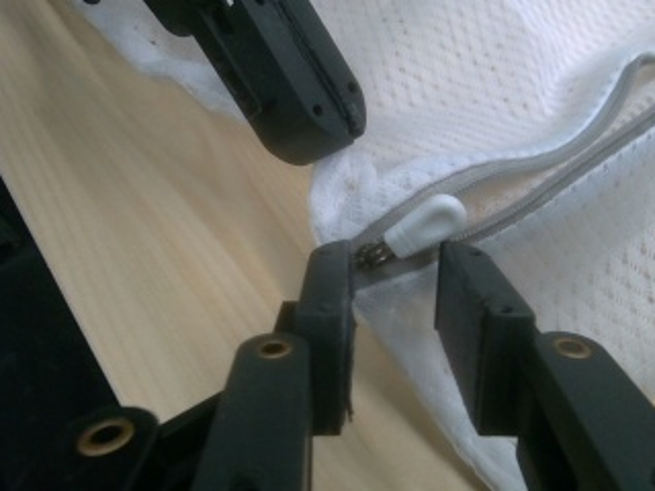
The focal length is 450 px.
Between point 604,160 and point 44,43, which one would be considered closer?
point 604,160

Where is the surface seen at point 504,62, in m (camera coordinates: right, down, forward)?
(0.070, -0.073, 0.172)

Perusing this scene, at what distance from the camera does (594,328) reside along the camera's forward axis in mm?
125

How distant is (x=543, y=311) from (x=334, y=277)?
73mm

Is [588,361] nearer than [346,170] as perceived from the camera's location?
Yes

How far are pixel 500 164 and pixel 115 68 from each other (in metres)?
0.166

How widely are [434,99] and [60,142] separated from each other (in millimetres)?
147

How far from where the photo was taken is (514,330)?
2.72 inches

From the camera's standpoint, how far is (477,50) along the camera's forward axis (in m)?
0.173

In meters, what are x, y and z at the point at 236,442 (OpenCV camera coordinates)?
(-0.010, 0.022, 0.051)

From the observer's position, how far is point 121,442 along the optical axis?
5.5 cm

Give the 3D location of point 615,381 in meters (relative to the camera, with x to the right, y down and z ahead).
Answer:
(0.039, 0.019, 0.058)

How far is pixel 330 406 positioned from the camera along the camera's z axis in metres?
0.071

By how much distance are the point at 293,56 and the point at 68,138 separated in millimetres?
122

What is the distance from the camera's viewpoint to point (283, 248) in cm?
15.9

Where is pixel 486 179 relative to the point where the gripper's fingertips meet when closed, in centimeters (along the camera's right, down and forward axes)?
(2.7, -2.4, 0.6)

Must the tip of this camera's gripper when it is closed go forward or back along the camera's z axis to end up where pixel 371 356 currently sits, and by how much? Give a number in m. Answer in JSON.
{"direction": "forward", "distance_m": 0.031}

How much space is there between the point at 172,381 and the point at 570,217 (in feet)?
0.428

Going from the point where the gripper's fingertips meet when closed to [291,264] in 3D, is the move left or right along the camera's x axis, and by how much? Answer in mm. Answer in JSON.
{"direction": "left", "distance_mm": 28}

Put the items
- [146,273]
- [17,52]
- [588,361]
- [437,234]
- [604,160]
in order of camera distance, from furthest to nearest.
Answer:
[17,52] → [146,273] → [604,160] → [437,234] → [588,361]

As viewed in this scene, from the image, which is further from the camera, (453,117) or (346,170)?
(453,117)

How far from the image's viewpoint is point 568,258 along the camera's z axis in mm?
124

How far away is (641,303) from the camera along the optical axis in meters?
0.124

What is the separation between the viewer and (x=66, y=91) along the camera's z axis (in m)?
0.190

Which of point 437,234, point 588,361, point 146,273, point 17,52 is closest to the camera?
point 588,361

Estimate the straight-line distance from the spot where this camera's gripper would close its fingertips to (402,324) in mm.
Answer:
14

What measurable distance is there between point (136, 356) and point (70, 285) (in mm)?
36
